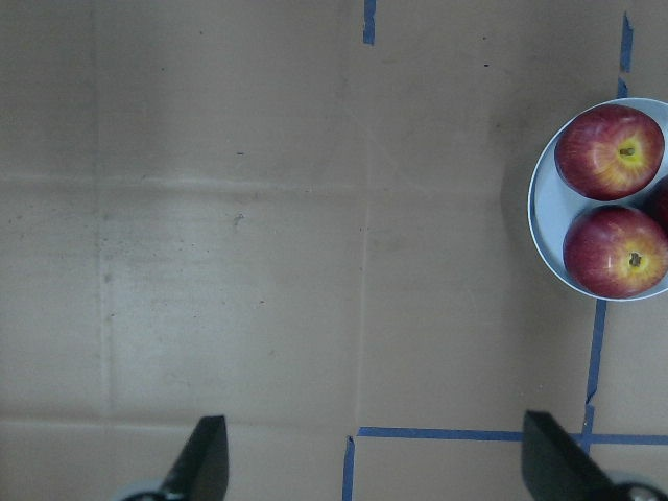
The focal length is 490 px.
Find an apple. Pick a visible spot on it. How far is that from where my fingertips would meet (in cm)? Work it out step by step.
Where the fingertips would meet: at (371, 425), depth ≈ 16.0 cm
Apple: at (609, 151), depth ≈ 38.2 cm
Forward = object depth - fingertip depth = 38.2 - 16.0 = 22.2 cm
Right of the fingertips ≈ 20.3 cm
Down from the fingertips ≈ -13.5 cm
Total distance = √(forward² + right² + down²) = √(22.2² + 20.3² + (-13.5)²) = 33.0 cm
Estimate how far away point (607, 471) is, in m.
0.489
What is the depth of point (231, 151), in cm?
45.0
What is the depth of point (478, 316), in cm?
46.9
